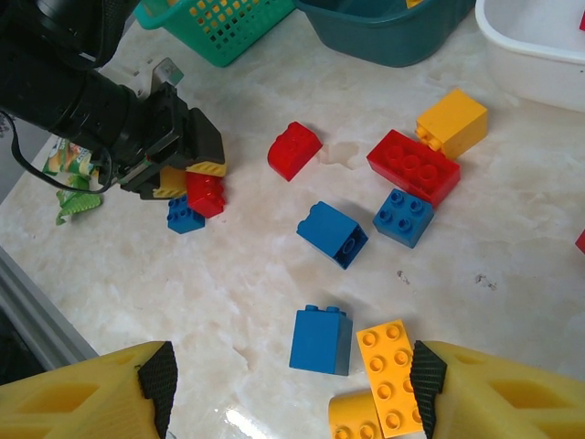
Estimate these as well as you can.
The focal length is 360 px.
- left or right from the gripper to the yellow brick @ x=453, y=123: right
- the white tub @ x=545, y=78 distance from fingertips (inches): 9.9
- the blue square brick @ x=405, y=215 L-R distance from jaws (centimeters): 8.1 right
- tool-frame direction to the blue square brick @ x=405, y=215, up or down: down
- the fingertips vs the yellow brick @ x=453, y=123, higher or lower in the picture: lower
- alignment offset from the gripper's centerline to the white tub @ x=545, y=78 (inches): 6.5 right / 2.2 up
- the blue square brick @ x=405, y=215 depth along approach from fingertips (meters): 0.167
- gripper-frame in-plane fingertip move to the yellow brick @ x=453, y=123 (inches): 4.6 right / 1.0 up
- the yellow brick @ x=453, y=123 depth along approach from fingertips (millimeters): 194
